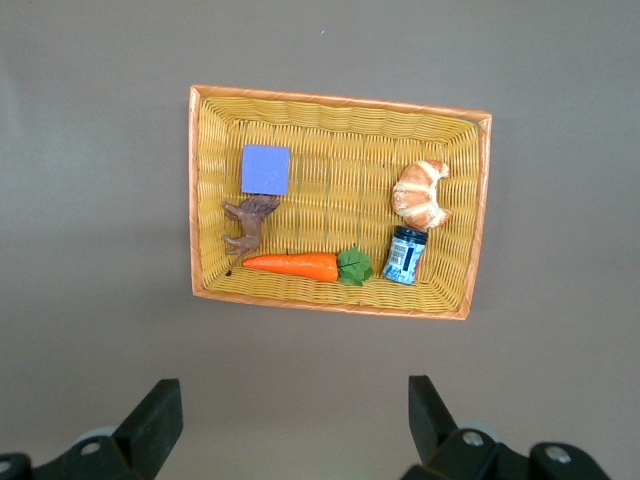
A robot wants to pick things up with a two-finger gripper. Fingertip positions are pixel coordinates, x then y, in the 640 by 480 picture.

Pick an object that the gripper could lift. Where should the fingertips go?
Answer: [[239, 167], [298, 173]]

